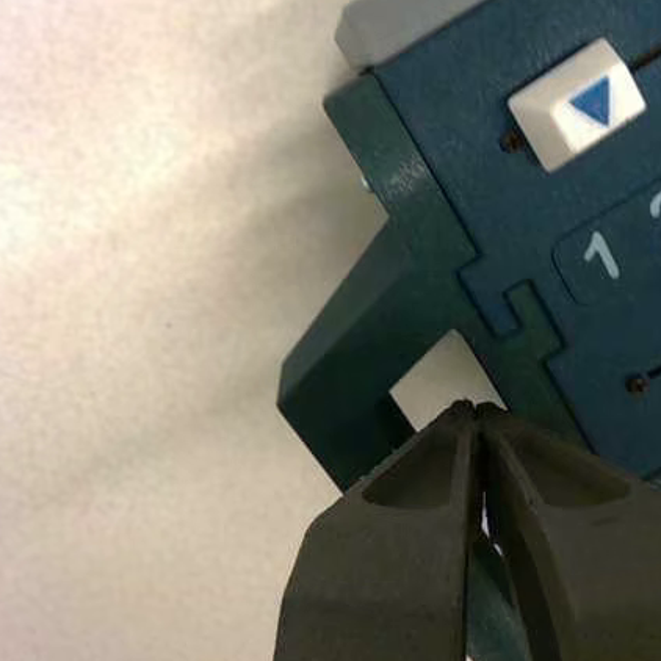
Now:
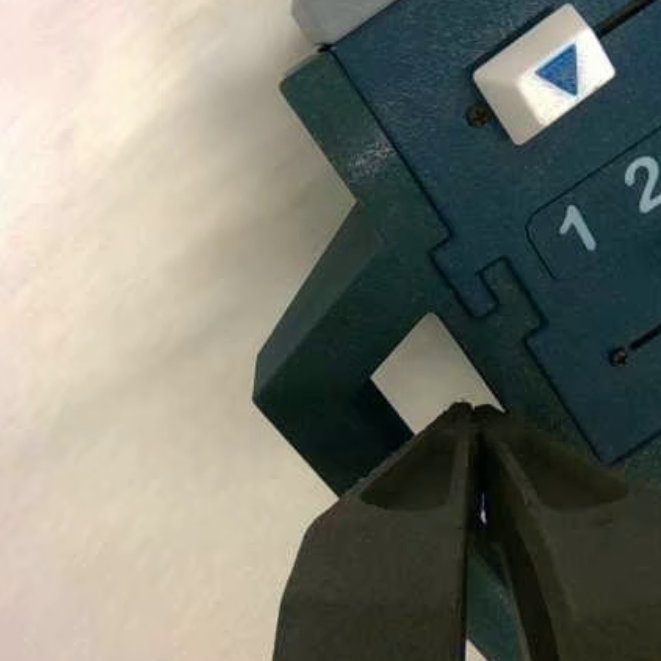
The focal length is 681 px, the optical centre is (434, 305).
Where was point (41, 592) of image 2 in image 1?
[212, 411]
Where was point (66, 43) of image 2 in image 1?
out of view
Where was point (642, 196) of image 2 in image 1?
moved
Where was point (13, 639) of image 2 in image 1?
[172, 459]
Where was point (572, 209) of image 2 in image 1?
moved
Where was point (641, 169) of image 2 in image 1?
moved
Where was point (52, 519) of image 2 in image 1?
[244, 329]
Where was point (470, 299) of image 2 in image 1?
moved
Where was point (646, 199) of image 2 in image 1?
moved
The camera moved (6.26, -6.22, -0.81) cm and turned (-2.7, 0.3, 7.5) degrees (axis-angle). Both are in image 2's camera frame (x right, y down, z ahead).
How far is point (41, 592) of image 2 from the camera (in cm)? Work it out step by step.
Match in image 1: (212, 411)
Lens distortion: small
Corrected for the turn = (212, 411) rotated by (2.7, -0.3, -7.5) degrees = (223, 407)
Shift in y = 407 - 592 = -185 px
Pixels from centre = 407 - 305 = 102 px
Depth = (focal length * move down - pixels from centre * move ahead) / shift = (681 * (-6.22) - 102 * (-0.81)) / (-185) = (-4235.82 - (-82.62)) / (-185) = -4153.2 / (-185) = 22.4 cm
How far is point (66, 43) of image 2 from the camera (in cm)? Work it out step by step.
Match in image 1: out of view, so can't triangulate
Depth ≈ 16.7 cm
